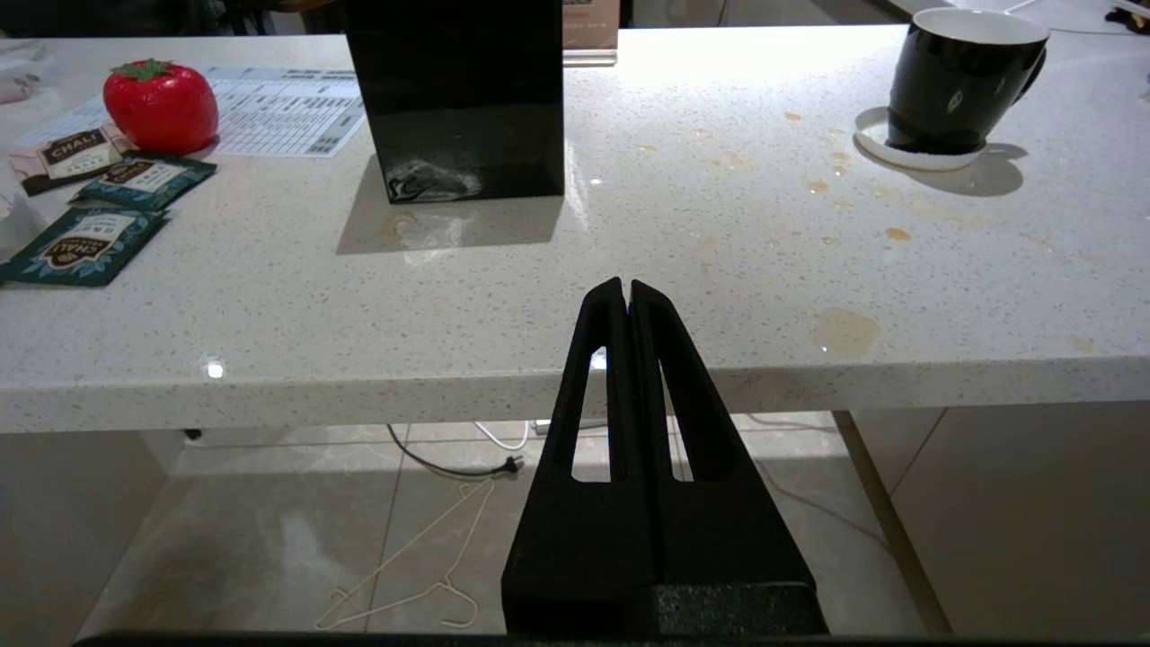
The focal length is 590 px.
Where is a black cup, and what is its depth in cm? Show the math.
Location: (972, 57)
Endpoints: (896, 72), (1023, 93)
Size in pixels = sqrt((1023 - 896)**2 + (93 - 72)**2) = 129 px
Actual size ~ 9.5 cm
Depth = focal length * actual size / size in pixels = 590 * 9.5 / 129 = 43.4 cm
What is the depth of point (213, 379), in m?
0.314
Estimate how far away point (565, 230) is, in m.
0.416
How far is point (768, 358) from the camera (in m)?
0.324
